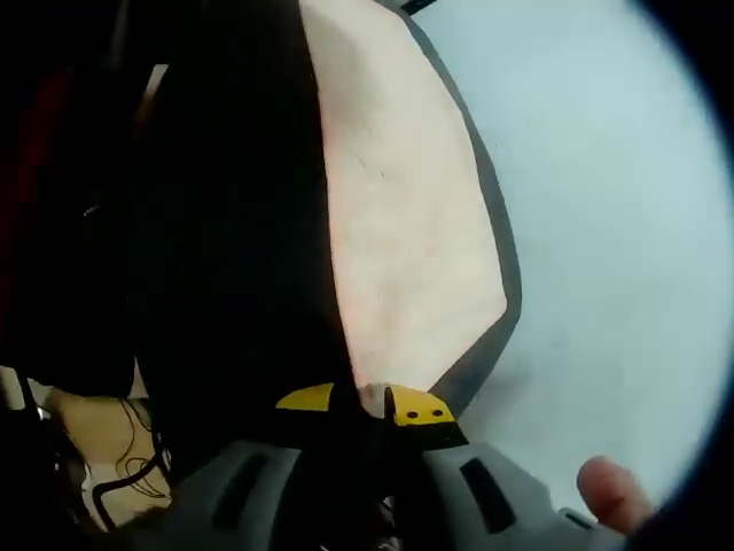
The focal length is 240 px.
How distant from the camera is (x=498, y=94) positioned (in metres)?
0.500

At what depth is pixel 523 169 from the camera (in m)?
0.516

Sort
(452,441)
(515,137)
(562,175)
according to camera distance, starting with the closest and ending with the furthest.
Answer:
(452,441) < (562,175) < (515,137)

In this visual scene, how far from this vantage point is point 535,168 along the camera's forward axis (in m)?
0.491

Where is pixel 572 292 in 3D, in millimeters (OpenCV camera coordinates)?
(537, 44, 462)

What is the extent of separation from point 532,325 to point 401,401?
645 millimetres

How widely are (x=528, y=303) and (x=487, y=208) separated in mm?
342

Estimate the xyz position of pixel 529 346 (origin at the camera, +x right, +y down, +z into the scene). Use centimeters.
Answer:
(46.4, 20.2, 55.9)

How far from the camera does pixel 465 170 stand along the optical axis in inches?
11.53

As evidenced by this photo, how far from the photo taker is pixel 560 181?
44.8 centimetres

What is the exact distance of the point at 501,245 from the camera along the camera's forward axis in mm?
432

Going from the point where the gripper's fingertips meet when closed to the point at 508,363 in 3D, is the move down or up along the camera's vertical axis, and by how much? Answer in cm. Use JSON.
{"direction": "down", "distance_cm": 20.9}

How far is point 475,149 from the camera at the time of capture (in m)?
0.444

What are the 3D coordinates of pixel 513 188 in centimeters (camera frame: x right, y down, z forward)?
(40.2, -23.7, 54.9)

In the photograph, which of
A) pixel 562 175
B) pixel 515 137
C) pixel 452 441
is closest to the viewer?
pixel 452 441

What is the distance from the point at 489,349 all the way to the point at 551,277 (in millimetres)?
381

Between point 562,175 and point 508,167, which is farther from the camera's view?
point 508,167

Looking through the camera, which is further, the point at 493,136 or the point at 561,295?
the point at 493,136

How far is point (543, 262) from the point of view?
52.0 centimetres

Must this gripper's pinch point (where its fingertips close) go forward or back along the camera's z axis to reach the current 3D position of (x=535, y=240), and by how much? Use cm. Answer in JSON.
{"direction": "forward", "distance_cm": 40.2}

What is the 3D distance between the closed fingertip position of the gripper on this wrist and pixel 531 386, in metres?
0.697

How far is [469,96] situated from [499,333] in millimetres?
705

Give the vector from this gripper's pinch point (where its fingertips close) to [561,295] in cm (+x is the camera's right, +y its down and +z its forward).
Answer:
(50.1, -0.2, 35.9)

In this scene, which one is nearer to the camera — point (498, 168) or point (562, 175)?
point (562, 175)

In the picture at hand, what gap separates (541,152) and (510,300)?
421 millimetres

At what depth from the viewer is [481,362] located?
0.929 feet

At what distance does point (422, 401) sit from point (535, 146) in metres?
0.706
